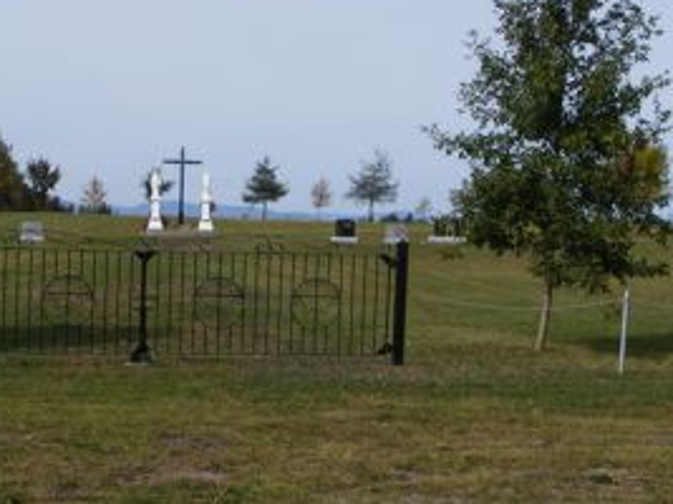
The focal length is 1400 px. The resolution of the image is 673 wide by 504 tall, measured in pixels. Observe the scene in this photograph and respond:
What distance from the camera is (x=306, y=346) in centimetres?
2092

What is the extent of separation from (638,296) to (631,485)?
23.4 metres

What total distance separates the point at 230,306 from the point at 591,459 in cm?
1608

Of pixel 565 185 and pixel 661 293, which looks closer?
pixel 565 185

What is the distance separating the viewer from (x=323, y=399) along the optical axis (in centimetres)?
1420

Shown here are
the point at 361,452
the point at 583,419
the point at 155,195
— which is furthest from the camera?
the point at 155,195

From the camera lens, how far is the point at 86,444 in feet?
35.3

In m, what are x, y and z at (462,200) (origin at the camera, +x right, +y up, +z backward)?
(1.76, 0.73, -20.01)

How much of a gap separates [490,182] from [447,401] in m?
5.95

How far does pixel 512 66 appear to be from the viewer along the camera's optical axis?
20033 millimetres

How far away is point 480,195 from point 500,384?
166 inches

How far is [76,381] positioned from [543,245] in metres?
7.25

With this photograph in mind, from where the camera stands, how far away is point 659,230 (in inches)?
806

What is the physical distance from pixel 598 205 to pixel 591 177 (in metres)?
0.58

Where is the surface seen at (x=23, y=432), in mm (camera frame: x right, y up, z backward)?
(-2566, -1484, -11385)

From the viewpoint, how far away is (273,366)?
57.0ft

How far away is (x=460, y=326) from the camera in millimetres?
24438

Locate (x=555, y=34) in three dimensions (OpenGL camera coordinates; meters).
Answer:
(3.02, 3.02, -19.78)

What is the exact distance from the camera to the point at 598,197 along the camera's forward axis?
19.9m

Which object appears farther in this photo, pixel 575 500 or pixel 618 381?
pixel 618 381

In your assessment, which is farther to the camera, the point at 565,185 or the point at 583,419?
the point at 565,185

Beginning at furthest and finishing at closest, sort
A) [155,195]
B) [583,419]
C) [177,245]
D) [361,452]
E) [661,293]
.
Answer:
1. [155,195]
2. [177,245]
3. [661,293]
4. [583,419]
5. [361,452]

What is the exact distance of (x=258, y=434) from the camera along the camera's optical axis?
11570 mm
